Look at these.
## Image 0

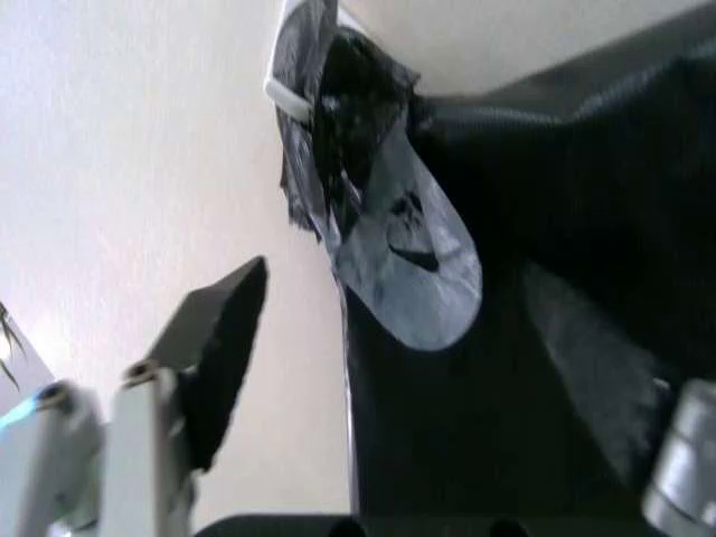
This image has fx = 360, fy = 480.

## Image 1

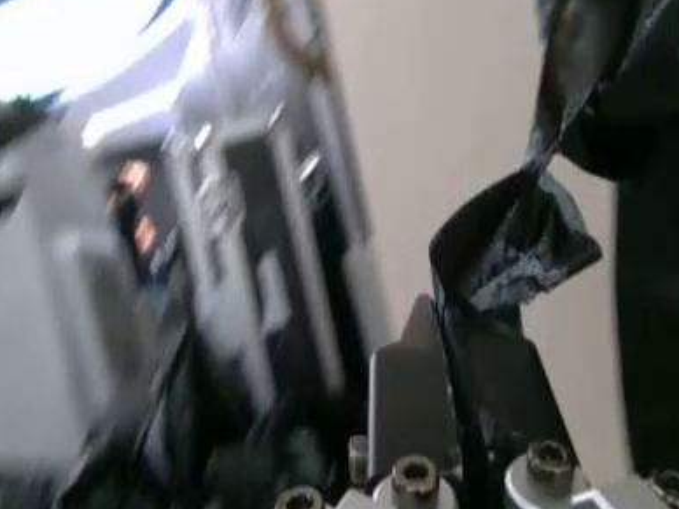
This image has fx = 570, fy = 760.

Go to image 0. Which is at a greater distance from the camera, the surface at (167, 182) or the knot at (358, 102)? The surface at (167, 182) is farther.
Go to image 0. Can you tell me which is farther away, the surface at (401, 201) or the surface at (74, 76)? The surface at (74, 76), I'd say.
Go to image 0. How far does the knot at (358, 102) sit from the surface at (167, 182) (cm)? Straight line: 22.2 cm.
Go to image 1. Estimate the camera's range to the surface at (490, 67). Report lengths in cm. Roughly 51.3 cm.
